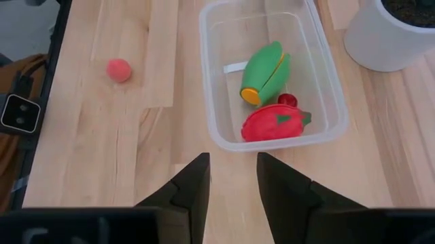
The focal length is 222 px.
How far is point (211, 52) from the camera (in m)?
0.23
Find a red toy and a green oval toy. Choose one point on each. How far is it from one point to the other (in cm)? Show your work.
Red toy: at (276, 123), depth ≈ 22.8 cm
Green oval toy: at (264, 71), depth ≈ 24.8 cm
Offset across the image ≈ 5.9 cm
Depth offset = 24.8 - 22.8 = 2.0 cm
Total distance = √(offset across the image² + depth offset²) = √(5.9² + 2.0²) = 6.2 cm
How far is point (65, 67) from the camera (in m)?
0.34
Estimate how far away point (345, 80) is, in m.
0.29
